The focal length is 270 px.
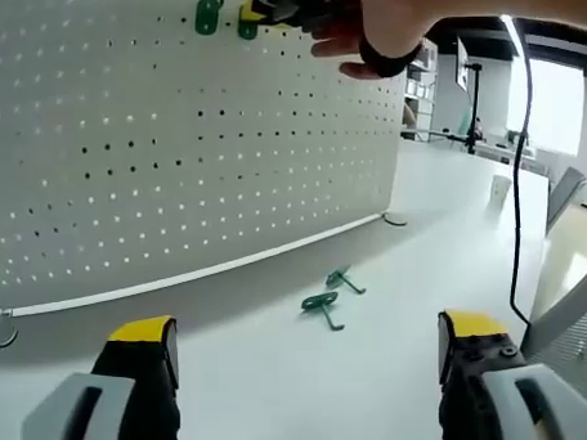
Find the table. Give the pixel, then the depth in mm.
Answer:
(277, 393), 202 mm

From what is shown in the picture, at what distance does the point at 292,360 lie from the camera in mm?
236

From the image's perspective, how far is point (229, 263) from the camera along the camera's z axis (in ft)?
1.201

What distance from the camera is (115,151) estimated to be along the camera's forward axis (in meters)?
0.226

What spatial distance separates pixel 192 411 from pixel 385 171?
1.646 ft

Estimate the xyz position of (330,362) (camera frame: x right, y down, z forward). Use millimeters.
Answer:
(33, 138, 236)

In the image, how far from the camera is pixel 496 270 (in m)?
0.362

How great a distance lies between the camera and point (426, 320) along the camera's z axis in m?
0.280

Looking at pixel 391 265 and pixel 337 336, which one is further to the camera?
pixel 391 265

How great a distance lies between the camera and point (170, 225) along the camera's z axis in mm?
295

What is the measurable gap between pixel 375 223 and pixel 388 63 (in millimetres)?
411

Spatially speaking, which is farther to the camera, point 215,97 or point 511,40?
point 511,40

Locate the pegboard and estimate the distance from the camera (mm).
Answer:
(147, 135), 240 mm

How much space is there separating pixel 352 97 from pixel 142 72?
11.99 inches

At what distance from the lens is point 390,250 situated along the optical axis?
43.4cm

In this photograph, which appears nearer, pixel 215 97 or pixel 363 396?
pixel 363 396

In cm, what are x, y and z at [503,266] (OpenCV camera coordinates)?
(36.6, 9.4, 37.0)

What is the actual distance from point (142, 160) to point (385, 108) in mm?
406

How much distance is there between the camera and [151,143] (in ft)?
0.808
